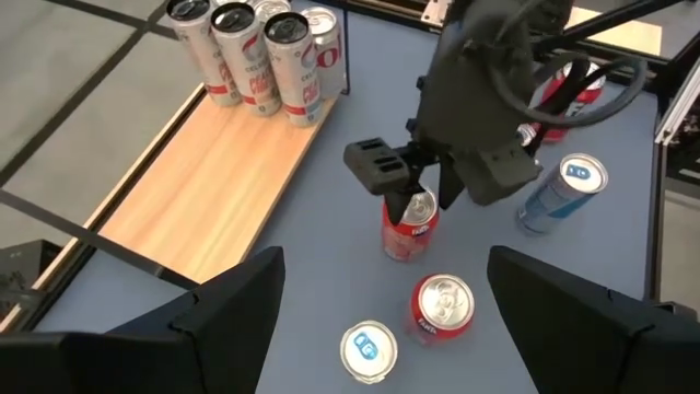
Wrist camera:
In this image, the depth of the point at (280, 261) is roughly 4.0 in.
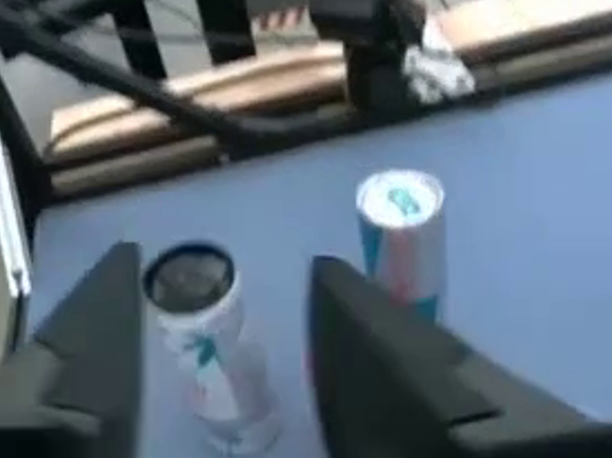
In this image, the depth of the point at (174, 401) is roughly 21.3 in.
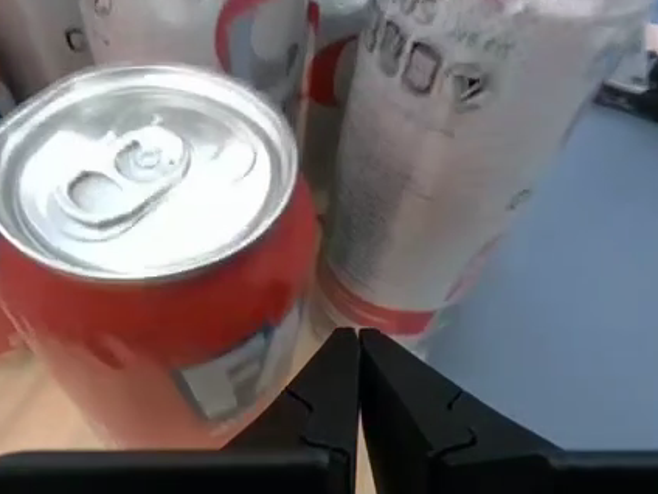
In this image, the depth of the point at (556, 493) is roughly 1.4 in.
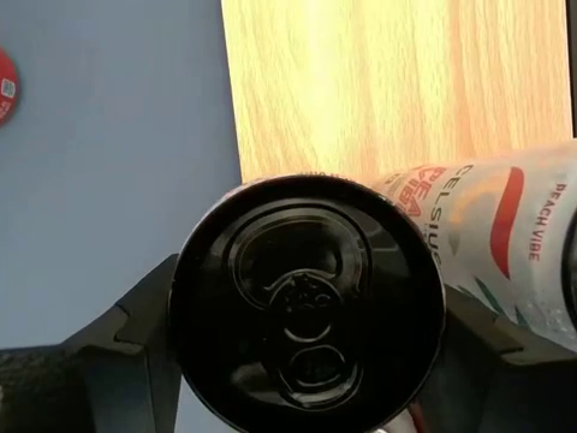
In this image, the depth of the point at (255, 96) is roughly 9.0 in.
